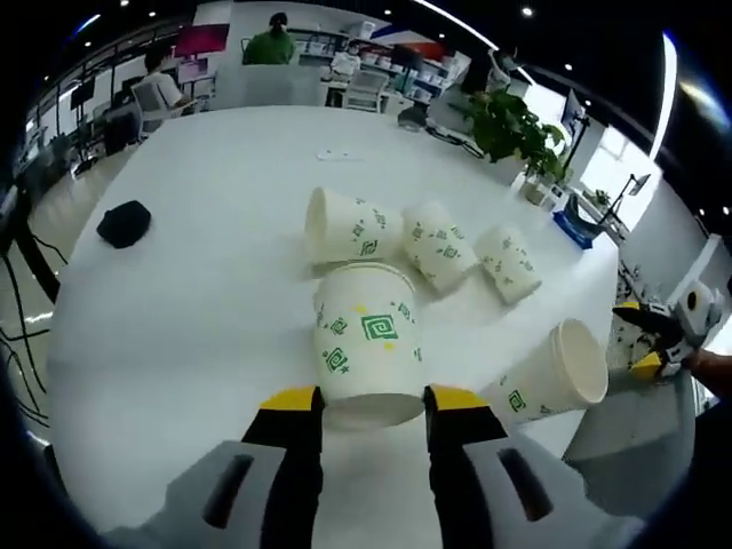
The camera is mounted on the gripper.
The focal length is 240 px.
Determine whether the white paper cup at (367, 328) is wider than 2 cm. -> yes
